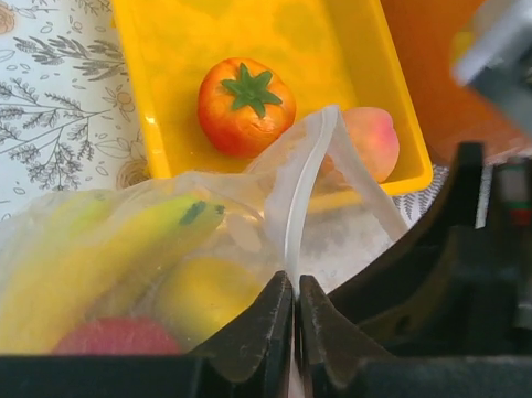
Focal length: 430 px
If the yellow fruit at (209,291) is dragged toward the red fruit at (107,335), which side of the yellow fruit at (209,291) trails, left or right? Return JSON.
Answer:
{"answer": "right"}
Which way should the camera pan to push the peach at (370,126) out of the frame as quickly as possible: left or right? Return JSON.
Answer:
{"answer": "left"}
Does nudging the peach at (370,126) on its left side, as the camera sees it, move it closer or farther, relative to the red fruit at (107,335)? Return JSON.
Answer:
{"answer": "farther"}
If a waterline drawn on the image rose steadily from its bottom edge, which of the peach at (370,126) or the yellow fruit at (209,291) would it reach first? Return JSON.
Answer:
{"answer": "the yellow fruit"}
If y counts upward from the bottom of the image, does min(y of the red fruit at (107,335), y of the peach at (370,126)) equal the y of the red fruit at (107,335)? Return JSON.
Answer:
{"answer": "yes"}
